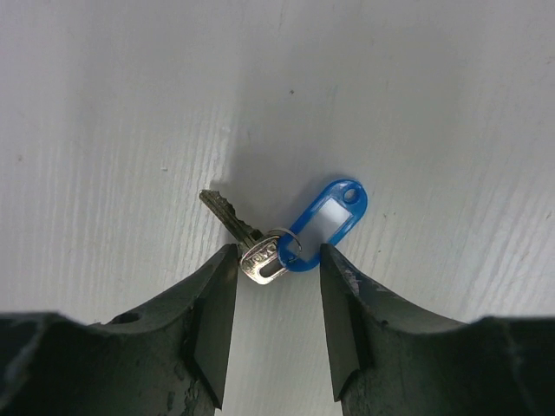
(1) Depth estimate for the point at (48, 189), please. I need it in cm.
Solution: About 14.7 centimeters from the camera.
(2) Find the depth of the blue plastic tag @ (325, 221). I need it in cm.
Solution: Depth: 14.8 centimeters.
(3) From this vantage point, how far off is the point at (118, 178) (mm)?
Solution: That's 146 millimeters.
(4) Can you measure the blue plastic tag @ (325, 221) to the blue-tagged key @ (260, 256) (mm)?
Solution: Roughly 33 millimeters.
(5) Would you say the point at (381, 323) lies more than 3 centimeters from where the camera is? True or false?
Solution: True
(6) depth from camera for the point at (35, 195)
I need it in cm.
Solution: 14.8 centimeters or so.
